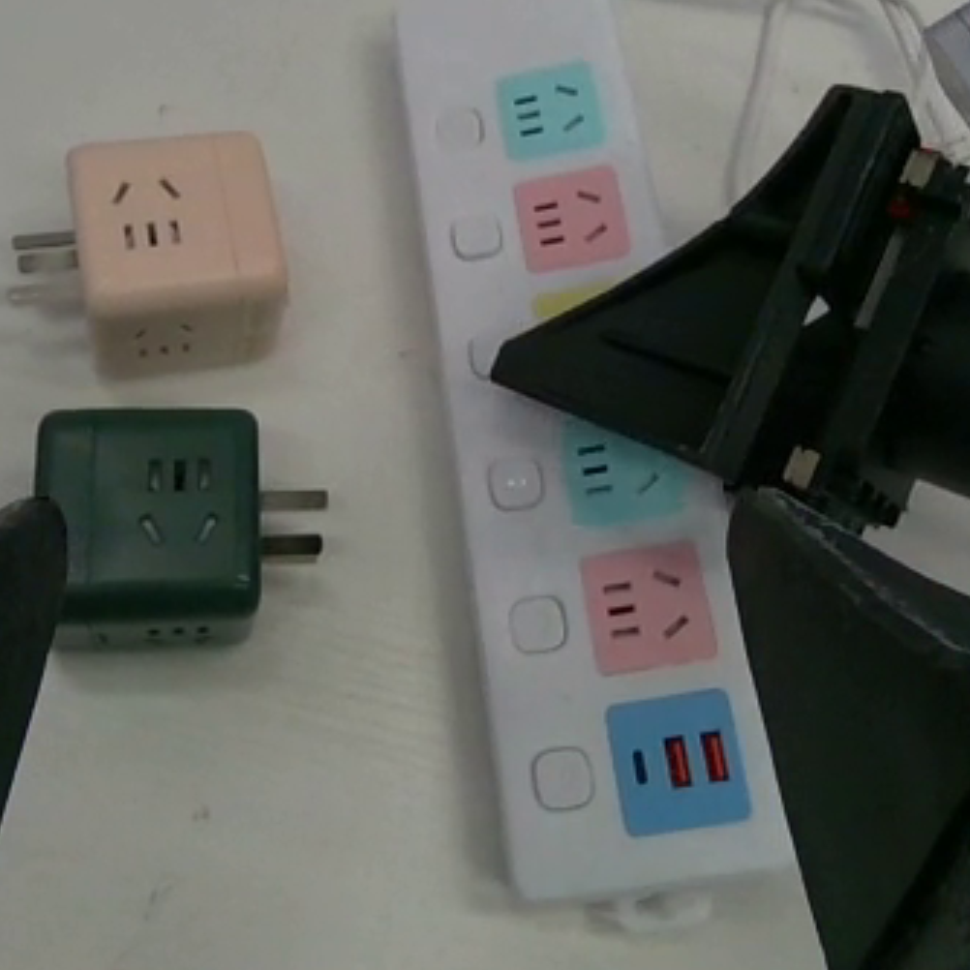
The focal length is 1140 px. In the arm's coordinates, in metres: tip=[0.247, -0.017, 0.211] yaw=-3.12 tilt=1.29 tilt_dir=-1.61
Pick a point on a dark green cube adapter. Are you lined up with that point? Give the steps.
Dark green cube adapter: at (158, 492)
Where the gripper would land if it went straight down: (287, 705)
Offset right in the picture ≈ -0.040 m
Offset up in the picture ≈ 0.045 m
Picture right, in the arm's axes = (cos(yaw), sin(yaw)) = (cos(-3.12), sin(-3.12)) = (-1.000, -0.022)
Picture up, in the arm's axes = (-sin(yaw), cos(yaw)) = (0.022, -1.000)
Move = offset right * picture right + offset up * picture up = -0.040 * (-1.000, -0.022) + 0.045 * (0.022, -1.000) = (0.041, -0.044) m
New position = tip + move = (0.247, -0.017) + (0.041, -0.044) = (0.288, -0.061) m
Distance to move = sqrt(0.041^2 + (-0.044)^2) = 0.060 m
Lined up (within 0.02 m)? 0.060 >= 0.02, so no
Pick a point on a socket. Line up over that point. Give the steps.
Socket: at (649, 599)
Where the gripper would land if it went straight down: (287, 705)
Offset right in the picture ≈ 0.102 m
Offset up in the picture ≈ 0.029 m
Picture right, in the arm's axes = (cos(yaw), sin(yaw)) = (cos(-3.12), sin(-3.12)) = (-1.000, -0.022)
Picture up, in the arm's axes = (-sin(yaw), cos(yaw)) = (0.022, -1.000)
Move = offset right * picture right + offset up * picture up = 0.102 * (-1.000, -0.022) + 0.029 * (0.022, -1.000) = (-0.101, -0.031) m
New position = tip + move = (0.247, -0.017) + (-0.101, -0.031) = (0.146, -0.048) m
Distance to move = sqrt((-0.101)^2 + (-0.031)^2) = 0.106 m
Lined up already (within 0.02 m)? 0.106 >= 0.02, so no
